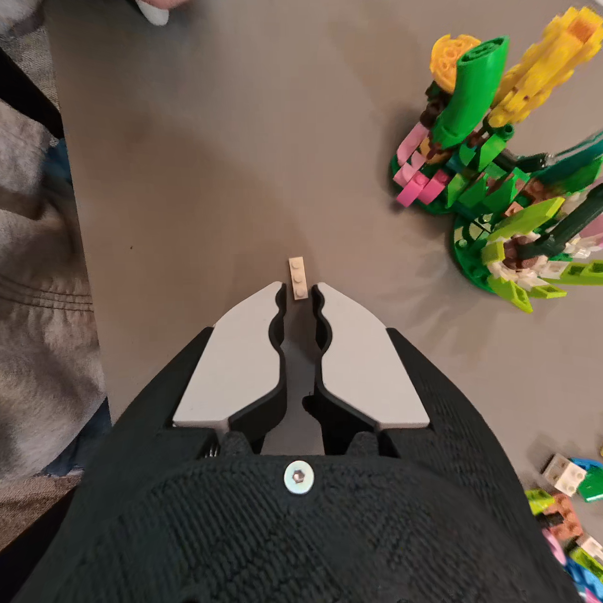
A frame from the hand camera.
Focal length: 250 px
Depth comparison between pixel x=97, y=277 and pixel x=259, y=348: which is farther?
Pixel x=97, y=277 is further.
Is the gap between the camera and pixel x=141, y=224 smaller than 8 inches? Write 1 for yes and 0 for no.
1
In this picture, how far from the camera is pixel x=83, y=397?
The camera is 8.9 inches from pixel x=83, y=397.
